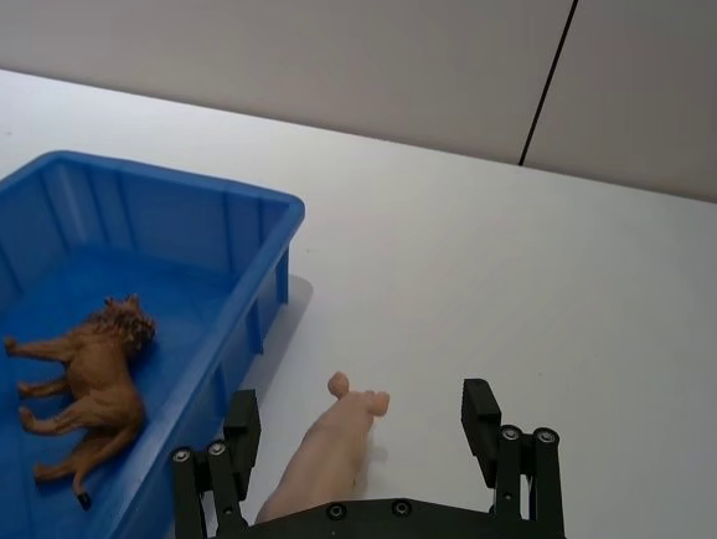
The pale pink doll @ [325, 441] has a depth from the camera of 20.5cm.
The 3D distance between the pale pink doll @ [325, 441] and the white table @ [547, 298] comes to 23.0cm.
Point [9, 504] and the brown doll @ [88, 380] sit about 6.1cm from each other.
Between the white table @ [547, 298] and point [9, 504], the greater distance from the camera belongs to the white table @ [547, 298].
